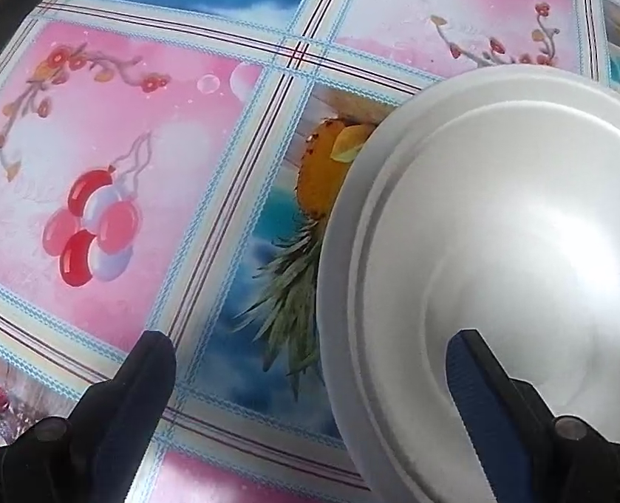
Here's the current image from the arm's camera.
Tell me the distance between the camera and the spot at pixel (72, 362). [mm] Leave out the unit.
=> 142
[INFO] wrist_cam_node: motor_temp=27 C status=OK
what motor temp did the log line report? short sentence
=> The log reported a motor temp of 27 C.
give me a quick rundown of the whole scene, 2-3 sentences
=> A shiny whitish round dish sits on the right side of a tablecloth printed with balloons, flowers and a pineapple. Two dark gripper fingers reach in from the bottom of the view. The dish looks empty.
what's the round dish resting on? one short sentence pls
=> The round dish is resting on a patterned tablecloth.
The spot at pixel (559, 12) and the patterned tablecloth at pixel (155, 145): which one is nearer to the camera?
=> patterned tablecloth at pixel (155, 145)
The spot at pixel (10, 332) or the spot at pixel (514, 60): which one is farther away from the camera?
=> spot at pixel (514, 60)
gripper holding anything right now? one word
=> Nothing
